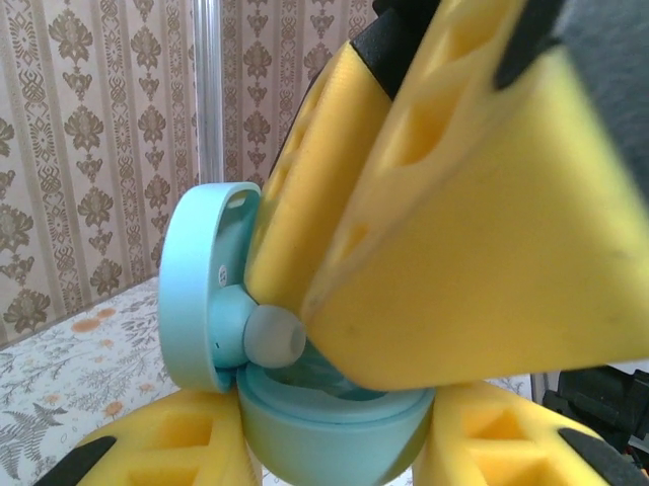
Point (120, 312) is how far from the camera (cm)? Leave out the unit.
67.4
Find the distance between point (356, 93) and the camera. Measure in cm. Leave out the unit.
9.1
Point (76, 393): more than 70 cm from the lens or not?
no
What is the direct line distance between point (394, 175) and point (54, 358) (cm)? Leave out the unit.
66.3
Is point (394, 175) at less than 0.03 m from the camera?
no
